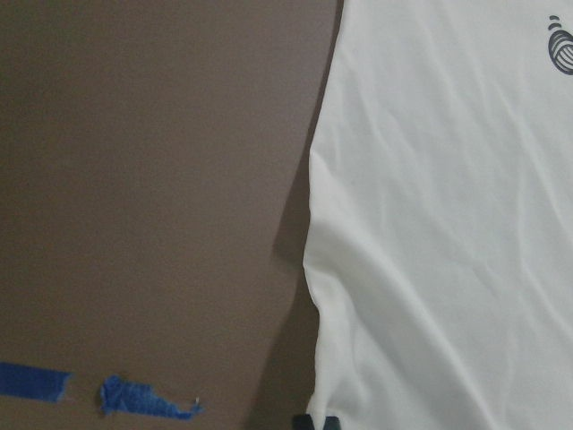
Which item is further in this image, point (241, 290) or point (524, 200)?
point (524, 200)

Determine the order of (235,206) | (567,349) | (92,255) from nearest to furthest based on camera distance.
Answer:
1. (92,255)
2. (235,206)
3. (567,349)

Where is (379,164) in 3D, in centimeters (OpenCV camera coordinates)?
(4.6, -2.6, 20.7)

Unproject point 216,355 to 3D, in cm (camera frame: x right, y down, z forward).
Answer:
(-2.8, 5.4, 16.4)

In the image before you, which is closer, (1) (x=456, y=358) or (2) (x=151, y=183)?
(2) (x=151, y=183)

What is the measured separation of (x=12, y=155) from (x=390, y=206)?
0.162 metres

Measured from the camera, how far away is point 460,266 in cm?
21.2

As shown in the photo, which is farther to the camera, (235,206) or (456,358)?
(456,358)

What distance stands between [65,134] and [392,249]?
5.89 inches

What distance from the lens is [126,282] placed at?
0.158 metres

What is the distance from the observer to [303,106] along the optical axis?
0.199m

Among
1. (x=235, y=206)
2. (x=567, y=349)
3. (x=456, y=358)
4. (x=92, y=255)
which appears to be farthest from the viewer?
(x=567, y=349)

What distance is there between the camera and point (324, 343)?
0.171m

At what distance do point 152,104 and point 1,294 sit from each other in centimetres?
9.1

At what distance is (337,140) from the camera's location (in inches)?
7.95

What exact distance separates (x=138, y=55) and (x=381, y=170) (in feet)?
0.404

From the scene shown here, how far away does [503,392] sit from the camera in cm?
20.6

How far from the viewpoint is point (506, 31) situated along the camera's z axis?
0.258 metres

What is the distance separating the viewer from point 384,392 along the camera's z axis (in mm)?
185

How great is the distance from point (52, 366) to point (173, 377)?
0.042 meters

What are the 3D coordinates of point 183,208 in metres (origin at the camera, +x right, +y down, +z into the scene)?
(-0.043, -0.004, 0.171)

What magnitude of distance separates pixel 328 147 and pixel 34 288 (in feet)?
0.442

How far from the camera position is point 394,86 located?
0.220m
